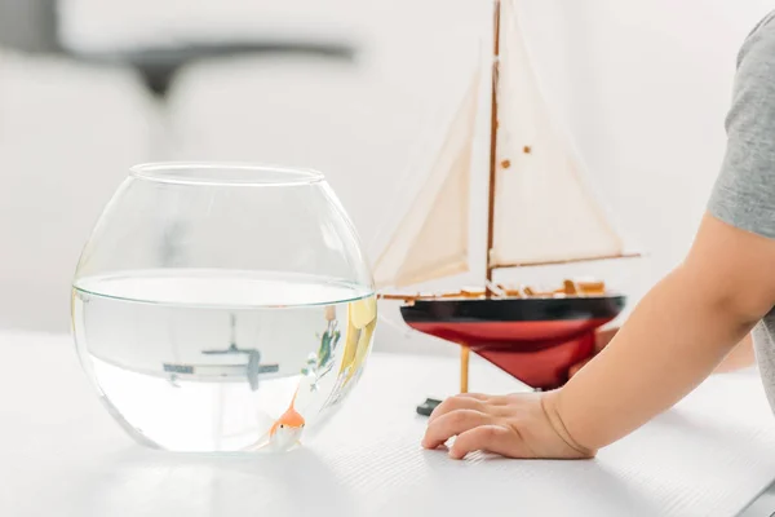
Of the glass fish bowl at column 222, row 305 and the white sail at column 437, row 212, nearest the camera position is the glass fish bowl.
The range from the camera to the black hull stripe is 1.4 meters.
The red boat hull is at a depth of 1.4 meters.
Taking the curved glass rim at column 225, row 175 as the reference, the spot at column 98, row 7 is farther away by 0.7 meters.
The spot at column 574, row 418 lies at roughly 1.3 meters from the camera.
The glass fish bowl at column 222, row 305 lies at a distance from the white sail at column 437, row 212 of about 0.4 meters.
In this image, the depth of the spot at column 94, row 73 is roughly 2.0 meters.
Seen from the camera, the spot at column 231, row 47 lies at a depth of 2.0 meters.
